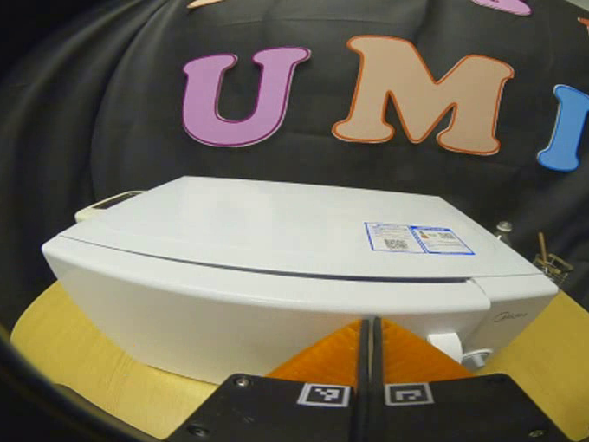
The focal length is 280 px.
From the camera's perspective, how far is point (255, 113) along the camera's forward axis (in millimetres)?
526

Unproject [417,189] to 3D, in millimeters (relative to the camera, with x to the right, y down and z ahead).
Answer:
(249, -75, 522)

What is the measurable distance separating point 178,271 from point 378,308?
0.389 ft

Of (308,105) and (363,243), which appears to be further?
(308,105)

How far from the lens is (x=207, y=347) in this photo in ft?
0.568

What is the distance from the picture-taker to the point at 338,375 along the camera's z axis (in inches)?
3.34

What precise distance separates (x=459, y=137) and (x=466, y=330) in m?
0.465

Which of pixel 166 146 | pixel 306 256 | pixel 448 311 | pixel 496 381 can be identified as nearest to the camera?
pixel 496 381

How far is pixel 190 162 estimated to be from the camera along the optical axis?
61.0 cm

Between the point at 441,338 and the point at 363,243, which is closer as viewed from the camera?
the point at 441,338

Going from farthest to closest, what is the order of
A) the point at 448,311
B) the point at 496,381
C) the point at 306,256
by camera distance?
the point at 306,256 → the point at 448,311 → the point at 496,381

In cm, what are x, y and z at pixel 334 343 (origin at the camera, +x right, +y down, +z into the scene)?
(1.5, 6.2, 11.2)

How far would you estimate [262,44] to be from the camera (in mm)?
463

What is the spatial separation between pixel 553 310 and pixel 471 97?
559mm

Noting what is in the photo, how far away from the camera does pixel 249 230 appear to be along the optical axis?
222 millimetres

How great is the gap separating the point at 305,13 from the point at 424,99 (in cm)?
32.4

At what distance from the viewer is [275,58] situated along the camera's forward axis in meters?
0.467

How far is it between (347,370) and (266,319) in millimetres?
66

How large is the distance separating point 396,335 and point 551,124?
0.659 m

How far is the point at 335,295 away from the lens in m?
0.143

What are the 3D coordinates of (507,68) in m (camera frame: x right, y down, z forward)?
(0.410, -0.373, 0.361)

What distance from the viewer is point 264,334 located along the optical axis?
0.152m

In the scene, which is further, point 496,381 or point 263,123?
point 263,123
